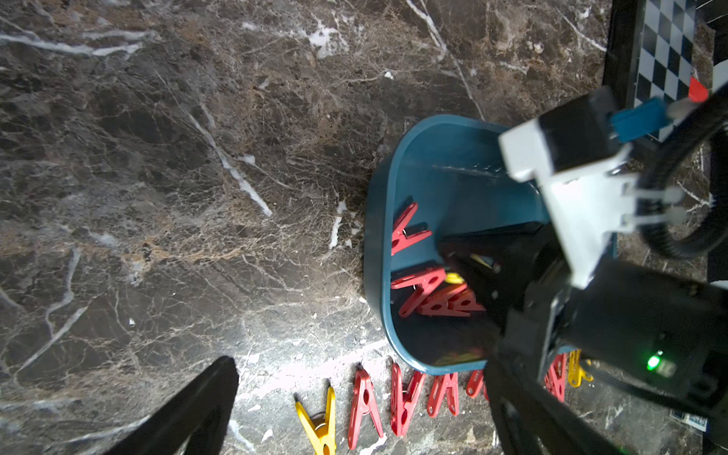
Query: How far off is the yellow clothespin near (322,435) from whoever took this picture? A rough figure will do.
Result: 20 centimetres.
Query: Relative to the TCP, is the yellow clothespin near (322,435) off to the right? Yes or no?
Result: No.
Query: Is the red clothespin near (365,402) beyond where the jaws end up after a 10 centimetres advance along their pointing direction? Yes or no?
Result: No.
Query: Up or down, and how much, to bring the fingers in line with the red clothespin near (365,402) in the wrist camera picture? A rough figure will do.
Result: Down 13 centimetres.
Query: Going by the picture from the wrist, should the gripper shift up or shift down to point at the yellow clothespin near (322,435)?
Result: Down.
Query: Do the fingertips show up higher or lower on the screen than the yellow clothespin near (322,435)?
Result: Higher.
